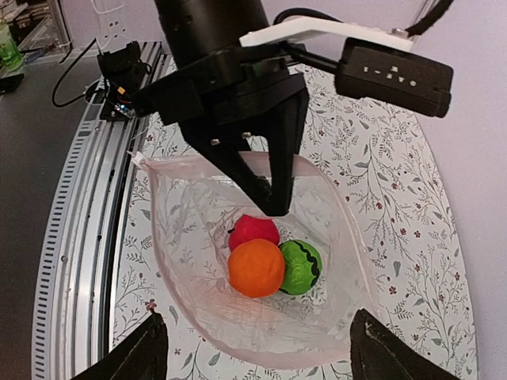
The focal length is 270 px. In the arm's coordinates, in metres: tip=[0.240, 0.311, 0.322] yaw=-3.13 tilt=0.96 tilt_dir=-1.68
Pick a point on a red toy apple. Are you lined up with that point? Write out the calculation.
Red toy apple: at (249, 229)
Where the gripper would land if lowered vertically: (222, 325)
Error right in the picture ≈ 0.033 m
Error up in the picture ≈ 0.133 m
Picture right, in the arm's axes = (cos(yaw), sin(yaw)) = (cos(-3.13), sin(-3.13)) = (-1.000, -0.012)
Picture up, in the arm's axes = (-sin(yaw), cos(yaw)) = (0.012, -1.000)
Move = error right × picture right + error up × picture up = 0.033 × (-1.000, -0.012) + 0.133 × (0.012, -1.000) = (-0.031, -0.133) m
Target = tip + move = (0.240, 0.311) + (-0.031, -0.133) = (0.209, 0.178) m
Distance to move = √((-0.031)² + (-0.133)²) = 0.137 m
Lined up (within 0.02 m)? 0.137 ≥ 0.02, so no
